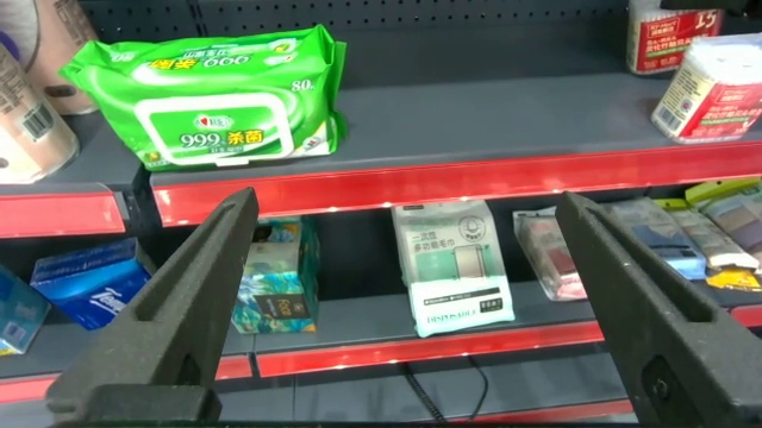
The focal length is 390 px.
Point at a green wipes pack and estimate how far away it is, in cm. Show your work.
Position in the image: (207, 95)
Edge pixels: (100, 108), (337, 91)
Span in the image = √((337 − 100)² + (108 − 91)²) = 238 px
Actual span ≈ 19.0 cm
Depth = focal length × actual span / span in the image = 390 × 19.0 / 238 = 31.1 cm
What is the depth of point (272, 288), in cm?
58.1
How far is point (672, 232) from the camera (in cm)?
78.3
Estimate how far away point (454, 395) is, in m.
0.990
